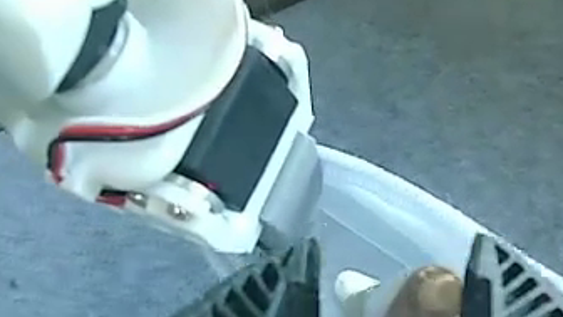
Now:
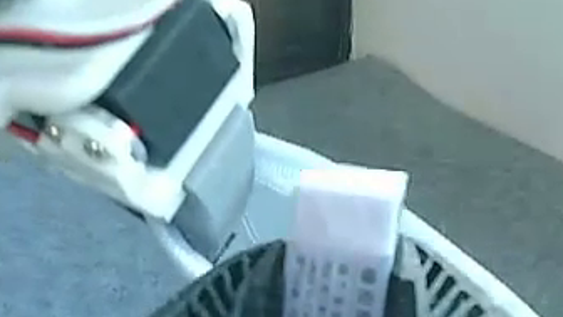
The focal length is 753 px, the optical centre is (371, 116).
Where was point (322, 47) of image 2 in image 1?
out of view
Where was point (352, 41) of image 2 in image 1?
out of view
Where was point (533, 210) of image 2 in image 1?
out of view
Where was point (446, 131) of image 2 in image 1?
[542, 11]
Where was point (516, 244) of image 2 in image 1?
out of view
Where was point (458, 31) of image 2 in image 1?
out of view
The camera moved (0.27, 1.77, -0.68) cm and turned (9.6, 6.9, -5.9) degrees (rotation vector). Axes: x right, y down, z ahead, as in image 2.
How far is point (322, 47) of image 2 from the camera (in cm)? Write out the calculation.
Same point in image 1: out of view, so can't triangulate
Depth by eye ~ 81.5 cm
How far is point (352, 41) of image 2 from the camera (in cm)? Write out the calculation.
Same point in image 1: out of view, so can't triangulate
Depth by eye ~ 82.8 cm
